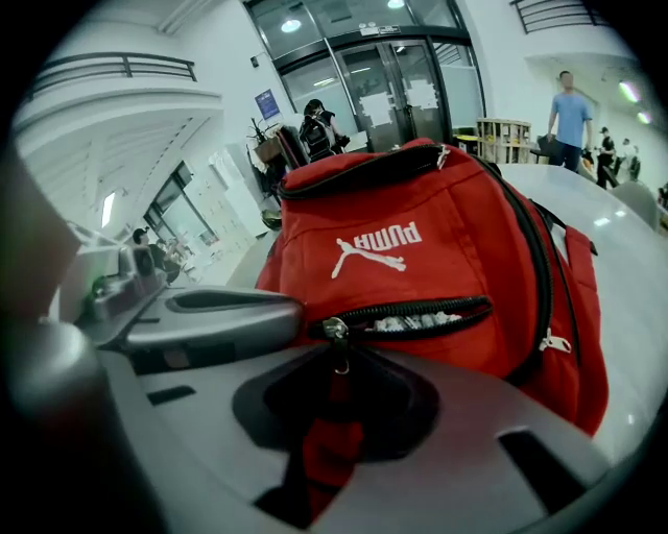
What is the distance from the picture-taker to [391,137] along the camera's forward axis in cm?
223.6

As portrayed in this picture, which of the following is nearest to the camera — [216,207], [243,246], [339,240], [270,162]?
[339,240]

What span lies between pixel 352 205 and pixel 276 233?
262.4cm

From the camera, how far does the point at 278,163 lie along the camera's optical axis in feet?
6.34

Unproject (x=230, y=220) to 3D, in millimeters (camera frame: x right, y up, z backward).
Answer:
(-2059, 863, -2542)

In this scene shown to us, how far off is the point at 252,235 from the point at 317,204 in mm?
3114

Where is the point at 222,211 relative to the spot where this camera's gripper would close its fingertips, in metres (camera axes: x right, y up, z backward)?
(-2.134, 1.066, -2.297)

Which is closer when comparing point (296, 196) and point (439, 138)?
point (296, 196)

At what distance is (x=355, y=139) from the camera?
1576mm

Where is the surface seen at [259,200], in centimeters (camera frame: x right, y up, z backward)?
(-136.8, 111.7, -238.7)

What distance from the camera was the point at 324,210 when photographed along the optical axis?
6.63 inches

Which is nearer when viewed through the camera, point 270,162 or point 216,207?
point 270,162

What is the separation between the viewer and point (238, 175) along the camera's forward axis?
2.10m

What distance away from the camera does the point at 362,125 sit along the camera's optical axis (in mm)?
2132

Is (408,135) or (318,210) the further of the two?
(408,135)

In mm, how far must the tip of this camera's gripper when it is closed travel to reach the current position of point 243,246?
3493

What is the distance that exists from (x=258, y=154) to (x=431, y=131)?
2.92m

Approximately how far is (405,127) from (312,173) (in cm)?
322.1

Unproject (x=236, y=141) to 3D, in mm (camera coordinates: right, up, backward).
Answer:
(-1752, 2120, -1956)

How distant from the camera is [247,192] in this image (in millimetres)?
2198

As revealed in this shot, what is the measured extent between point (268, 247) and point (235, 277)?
769 millimetres

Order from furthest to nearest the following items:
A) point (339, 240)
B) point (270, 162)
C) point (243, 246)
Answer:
point (243, 246)
point (270, 162)
point (339, 240)

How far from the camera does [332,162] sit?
0.536 ft

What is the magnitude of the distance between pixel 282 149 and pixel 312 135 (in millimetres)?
960

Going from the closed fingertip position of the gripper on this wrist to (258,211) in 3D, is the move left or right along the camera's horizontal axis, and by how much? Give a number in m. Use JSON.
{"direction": "left", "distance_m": 1.379}

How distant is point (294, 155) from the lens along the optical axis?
1999 millimetres
